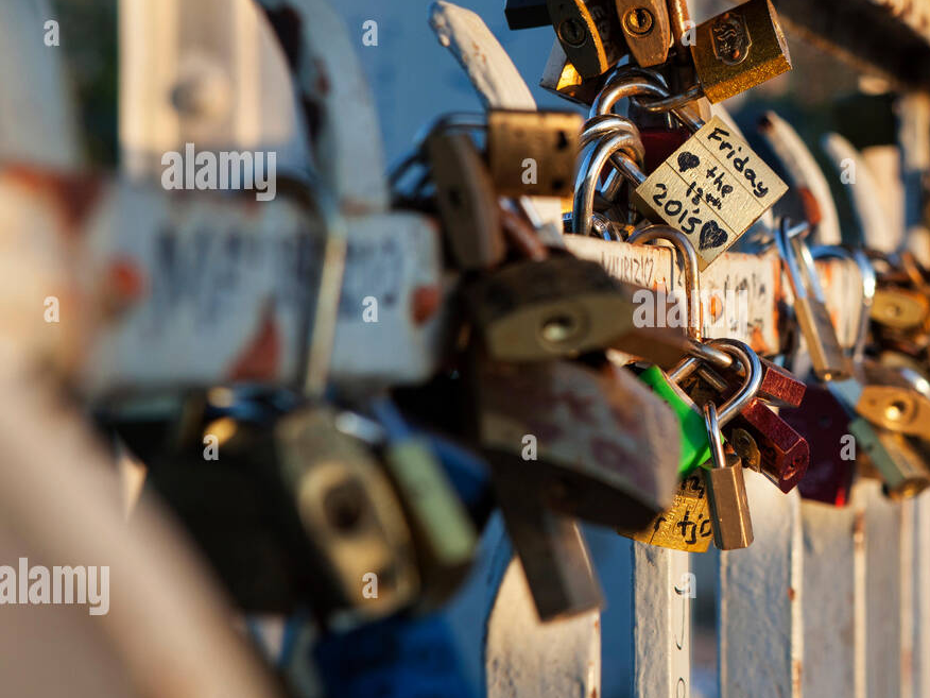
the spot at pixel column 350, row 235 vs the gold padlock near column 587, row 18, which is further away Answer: the gold padlock near column 587, row 18
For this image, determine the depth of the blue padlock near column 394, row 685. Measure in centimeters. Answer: 41.4 centimetres
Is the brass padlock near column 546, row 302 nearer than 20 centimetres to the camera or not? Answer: no
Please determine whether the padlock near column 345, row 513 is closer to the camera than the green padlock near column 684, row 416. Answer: yes
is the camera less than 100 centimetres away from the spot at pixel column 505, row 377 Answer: yes
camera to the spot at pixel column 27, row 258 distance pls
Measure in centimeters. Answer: 36.7 centimetres
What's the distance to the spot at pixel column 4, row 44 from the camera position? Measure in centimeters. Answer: 37.0 centimetres
